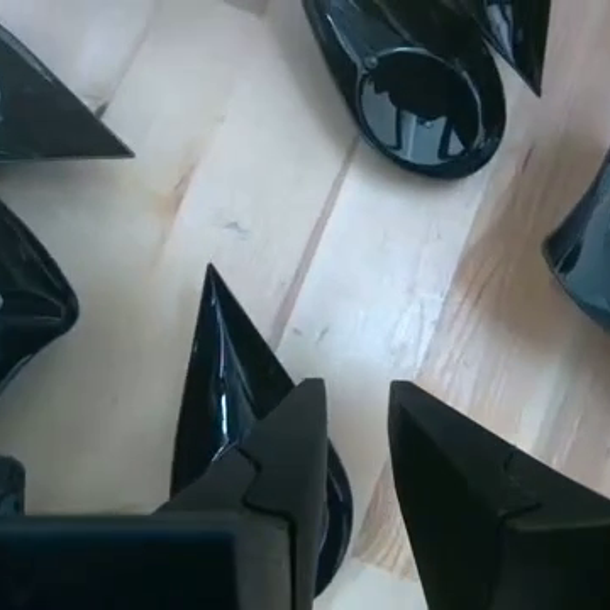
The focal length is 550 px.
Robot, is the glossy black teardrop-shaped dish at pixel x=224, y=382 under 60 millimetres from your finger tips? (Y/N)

Y

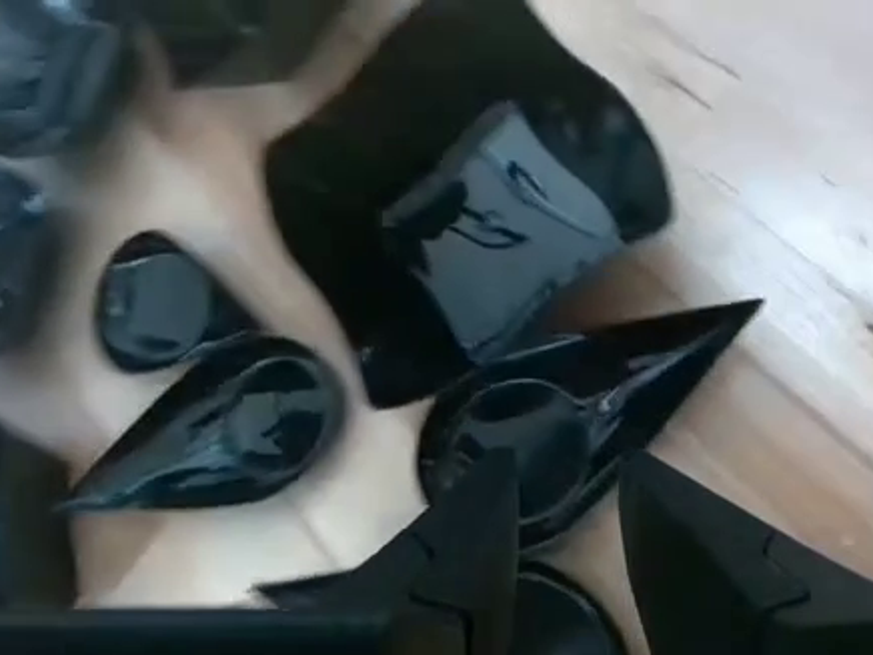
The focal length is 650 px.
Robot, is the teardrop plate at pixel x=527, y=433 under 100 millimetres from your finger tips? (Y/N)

Y

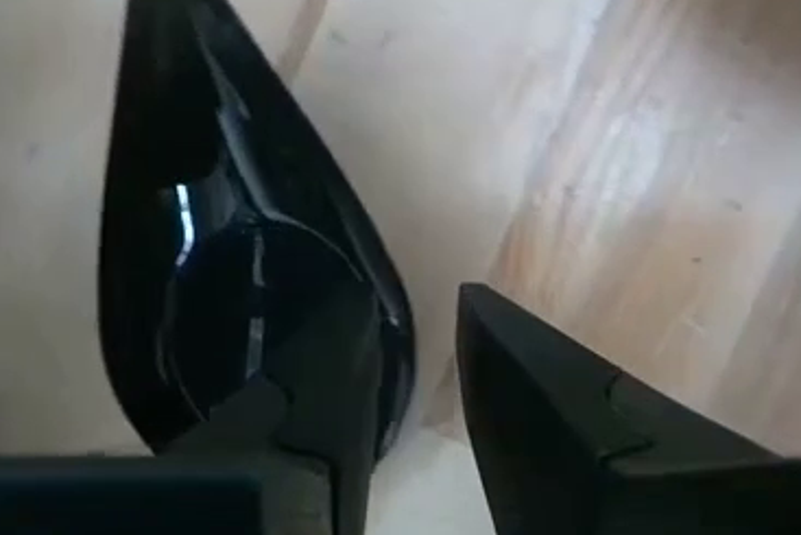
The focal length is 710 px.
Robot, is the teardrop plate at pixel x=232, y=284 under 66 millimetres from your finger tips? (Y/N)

Y

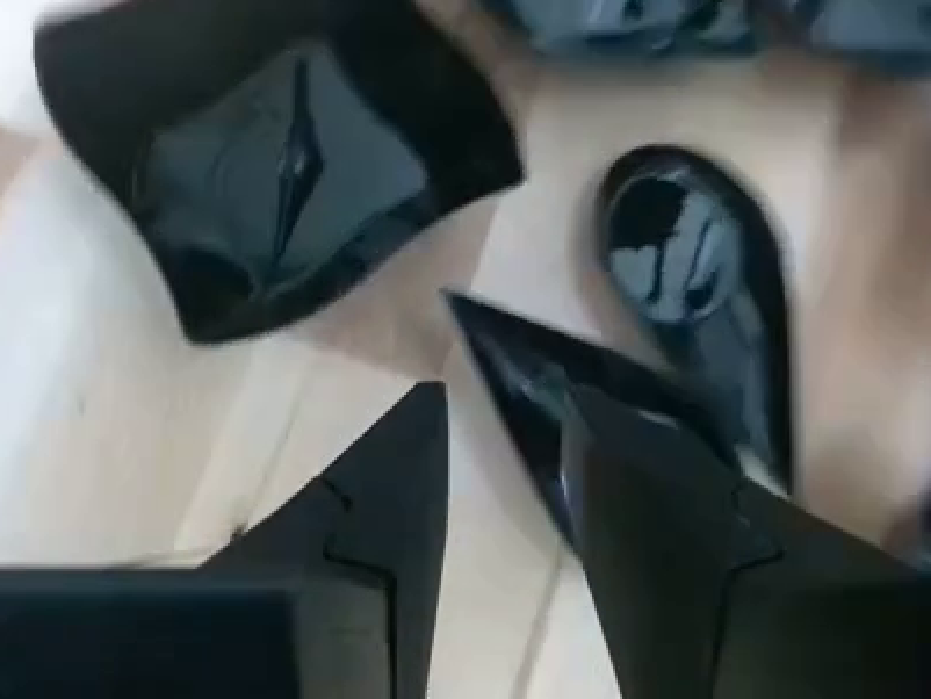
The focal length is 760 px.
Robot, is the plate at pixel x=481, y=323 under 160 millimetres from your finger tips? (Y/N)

Y

